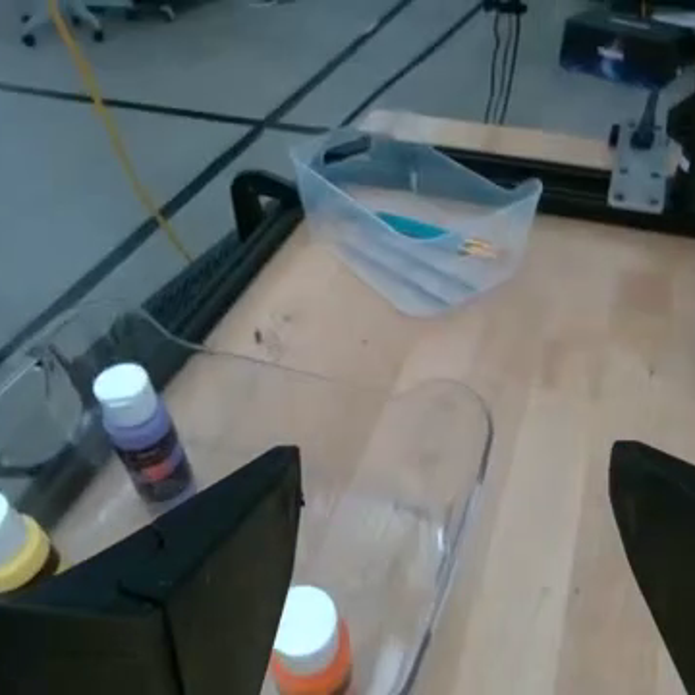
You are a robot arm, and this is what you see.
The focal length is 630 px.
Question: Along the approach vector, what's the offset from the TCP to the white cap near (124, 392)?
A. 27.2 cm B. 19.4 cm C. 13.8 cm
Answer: B.

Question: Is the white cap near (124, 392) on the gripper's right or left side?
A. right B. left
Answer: B.

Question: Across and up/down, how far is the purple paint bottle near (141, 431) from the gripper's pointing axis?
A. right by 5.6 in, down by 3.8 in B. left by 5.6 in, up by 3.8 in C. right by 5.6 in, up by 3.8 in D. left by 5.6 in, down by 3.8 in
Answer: D.

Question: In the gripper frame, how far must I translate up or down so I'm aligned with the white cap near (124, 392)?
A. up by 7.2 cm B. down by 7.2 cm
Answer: B.

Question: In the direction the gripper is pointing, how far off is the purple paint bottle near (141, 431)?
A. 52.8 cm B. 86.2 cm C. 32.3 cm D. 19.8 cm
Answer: D.

